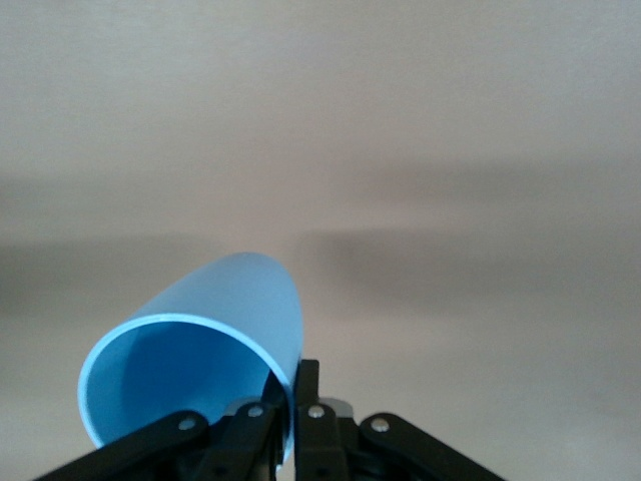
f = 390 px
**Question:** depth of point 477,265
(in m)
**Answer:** approximately 0.36 m

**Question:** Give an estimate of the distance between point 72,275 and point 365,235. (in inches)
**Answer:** approximately 11 in

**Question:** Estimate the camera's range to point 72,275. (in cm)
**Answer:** approximately 37 cm

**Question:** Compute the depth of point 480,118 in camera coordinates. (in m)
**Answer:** approximately 0.31 m

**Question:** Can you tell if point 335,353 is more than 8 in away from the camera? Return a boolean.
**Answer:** true

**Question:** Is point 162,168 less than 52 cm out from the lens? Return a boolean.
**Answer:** true

